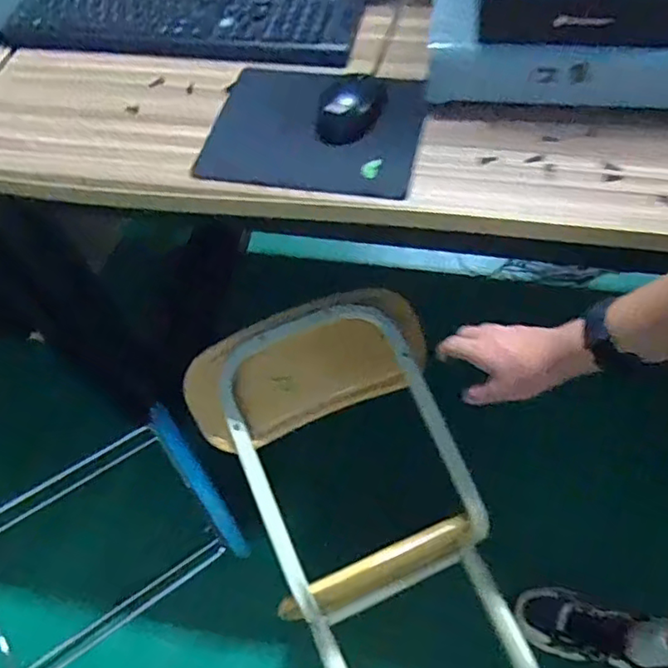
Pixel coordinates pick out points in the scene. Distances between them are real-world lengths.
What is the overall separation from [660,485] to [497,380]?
28.52 inches

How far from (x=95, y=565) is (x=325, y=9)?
3.586 feet

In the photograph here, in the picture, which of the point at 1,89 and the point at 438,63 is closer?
the point at 438,63

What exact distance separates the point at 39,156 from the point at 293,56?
32.8cm

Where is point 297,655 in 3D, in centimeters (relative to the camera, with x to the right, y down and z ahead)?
(-6.6, 59.0, 107.7)

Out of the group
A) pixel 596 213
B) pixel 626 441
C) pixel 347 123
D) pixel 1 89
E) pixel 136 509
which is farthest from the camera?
pixel 136 509

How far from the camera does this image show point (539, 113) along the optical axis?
0.656 meters

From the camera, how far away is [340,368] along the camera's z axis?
2.768 ft

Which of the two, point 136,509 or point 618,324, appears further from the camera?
point 136,509

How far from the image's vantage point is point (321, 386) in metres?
0.839

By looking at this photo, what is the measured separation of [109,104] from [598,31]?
0.563m

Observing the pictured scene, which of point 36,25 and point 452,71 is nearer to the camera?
point 452,71

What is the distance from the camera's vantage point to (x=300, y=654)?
1085 millimetres

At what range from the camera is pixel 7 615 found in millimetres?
1112

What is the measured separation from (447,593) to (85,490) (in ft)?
2.455

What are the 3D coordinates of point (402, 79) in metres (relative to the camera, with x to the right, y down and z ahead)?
(0.085, -0.312, 0.731)

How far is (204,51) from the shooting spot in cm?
77.3

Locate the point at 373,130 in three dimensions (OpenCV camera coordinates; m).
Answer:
(0.045, -0.225, 0.660)

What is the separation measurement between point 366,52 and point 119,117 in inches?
12.54

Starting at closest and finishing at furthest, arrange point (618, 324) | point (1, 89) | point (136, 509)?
point (618, 324)
point (1, 89)
point (136, 509)

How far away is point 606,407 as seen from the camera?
1.084 meters

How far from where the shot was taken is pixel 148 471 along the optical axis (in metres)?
1.255

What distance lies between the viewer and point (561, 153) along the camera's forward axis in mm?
622
